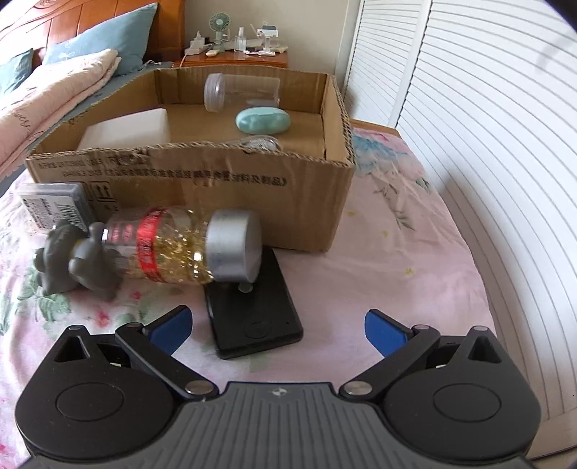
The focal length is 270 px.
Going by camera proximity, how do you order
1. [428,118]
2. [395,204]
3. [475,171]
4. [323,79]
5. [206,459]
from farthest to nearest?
[428,118], [475,171], [323,79], [395,204], [206,459]

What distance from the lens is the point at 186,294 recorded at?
162 millimetres

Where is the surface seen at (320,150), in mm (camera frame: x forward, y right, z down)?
(254, 41, -96)

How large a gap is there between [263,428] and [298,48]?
1.493 m

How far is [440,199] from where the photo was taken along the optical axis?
0.827 ft

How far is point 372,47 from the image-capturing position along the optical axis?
2.648 ft

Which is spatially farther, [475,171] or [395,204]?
[475,171]

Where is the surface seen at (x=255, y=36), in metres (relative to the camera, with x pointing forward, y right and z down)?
(1.014, -0.118, -1.030)

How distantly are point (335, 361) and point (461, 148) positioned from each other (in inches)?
17.85

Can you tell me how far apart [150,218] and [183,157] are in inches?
1.47

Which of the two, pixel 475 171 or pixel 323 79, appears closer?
pixel 323 79

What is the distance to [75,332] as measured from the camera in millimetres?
68

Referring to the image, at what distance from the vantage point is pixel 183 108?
12.49 inches

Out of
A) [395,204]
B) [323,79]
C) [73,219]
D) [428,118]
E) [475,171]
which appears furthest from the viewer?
[428,118]

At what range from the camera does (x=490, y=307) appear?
30.3 cm

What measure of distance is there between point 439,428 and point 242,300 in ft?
0.425

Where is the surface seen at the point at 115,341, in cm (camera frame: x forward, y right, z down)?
(7.5, -5.5, 3.2)

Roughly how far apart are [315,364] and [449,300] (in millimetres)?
112

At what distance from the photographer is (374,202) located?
0.767ft

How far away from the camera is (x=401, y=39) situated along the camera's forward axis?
0.561 m

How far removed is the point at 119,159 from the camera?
135mm

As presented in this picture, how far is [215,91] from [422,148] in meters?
0.467

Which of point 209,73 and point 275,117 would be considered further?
point 209,73
